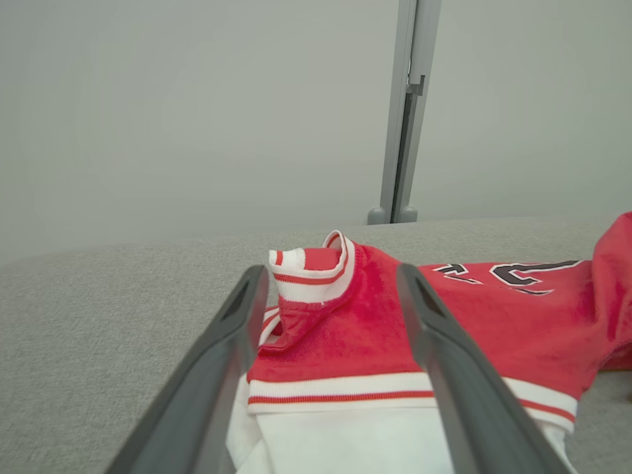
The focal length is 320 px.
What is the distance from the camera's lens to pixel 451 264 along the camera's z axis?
10.86 inches

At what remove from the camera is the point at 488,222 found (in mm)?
388

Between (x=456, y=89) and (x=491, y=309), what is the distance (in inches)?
22.21

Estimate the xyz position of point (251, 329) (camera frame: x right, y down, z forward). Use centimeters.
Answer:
(-1.6, 2.4, 8.5)

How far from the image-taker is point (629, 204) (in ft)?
2.499

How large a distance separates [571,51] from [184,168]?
784mm

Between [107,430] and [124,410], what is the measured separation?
1.2 centimetres

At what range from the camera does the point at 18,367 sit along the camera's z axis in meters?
0.216

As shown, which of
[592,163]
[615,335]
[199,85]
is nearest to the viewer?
[615,335]

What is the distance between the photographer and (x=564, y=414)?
0.136 meters

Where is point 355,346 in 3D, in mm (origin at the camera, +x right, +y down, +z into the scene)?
(23, 62, 180)

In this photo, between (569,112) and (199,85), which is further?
(569,112)

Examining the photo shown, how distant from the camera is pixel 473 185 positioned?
70.9 centimetres

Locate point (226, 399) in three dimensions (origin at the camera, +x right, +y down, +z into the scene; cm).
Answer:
(-1.9, 3.5, 7.0)

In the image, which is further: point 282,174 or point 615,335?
point 282,174

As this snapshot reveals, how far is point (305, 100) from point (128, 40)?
0.969 ft

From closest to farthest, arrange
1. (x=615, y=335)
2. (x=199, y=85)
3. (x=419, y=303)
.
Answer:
(x=419, y=303) → (x=615, y=335) → (x=199, y=85)

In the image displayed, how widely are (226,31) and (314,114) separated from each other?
193 millimetres

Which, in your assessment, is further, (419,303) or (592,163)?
(592,163)

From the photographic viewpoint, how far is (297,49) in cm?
56.3

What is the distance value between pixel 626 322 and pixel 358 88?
555 millimetres

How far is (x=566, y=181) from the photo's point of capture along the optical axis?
0.719 metres

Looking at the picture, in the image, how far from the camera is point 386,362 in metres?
0.171
